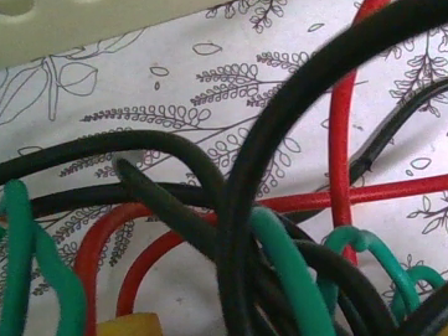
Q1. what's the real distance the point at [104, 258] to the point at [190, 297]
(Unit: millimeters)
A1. about 20 mm

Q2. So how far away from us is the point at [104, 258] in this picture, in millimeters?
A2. about 107 mm

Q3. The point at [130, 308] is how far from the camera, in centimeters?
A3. about 10.2 cm

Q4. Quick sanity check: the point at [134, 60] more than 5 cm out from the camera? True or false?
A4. true

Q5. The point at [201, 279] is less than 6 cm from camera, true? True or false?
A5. false

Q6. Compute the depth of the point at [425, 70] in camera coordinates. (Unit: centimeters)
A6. about 12.1 cm

